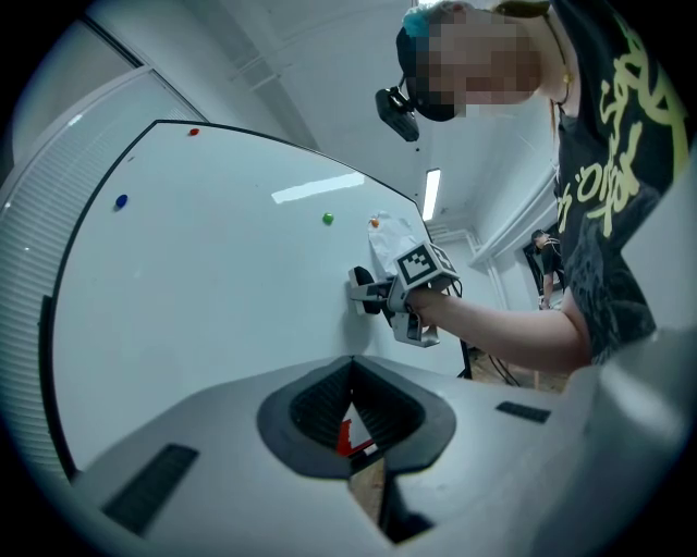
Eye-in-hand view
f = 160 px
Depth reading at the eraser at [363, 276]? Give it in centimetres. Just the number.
36
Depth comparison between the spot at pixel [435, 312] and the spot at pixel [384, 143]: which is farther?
spot at pixel [384, 143]
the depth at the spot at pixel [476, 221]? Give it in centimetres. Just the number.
295
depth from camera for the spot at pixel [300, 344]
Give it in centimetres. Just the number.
28
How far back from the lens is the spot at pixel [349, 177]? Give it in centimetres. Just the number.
55
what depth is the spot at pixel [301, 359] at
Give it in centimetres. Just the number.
27
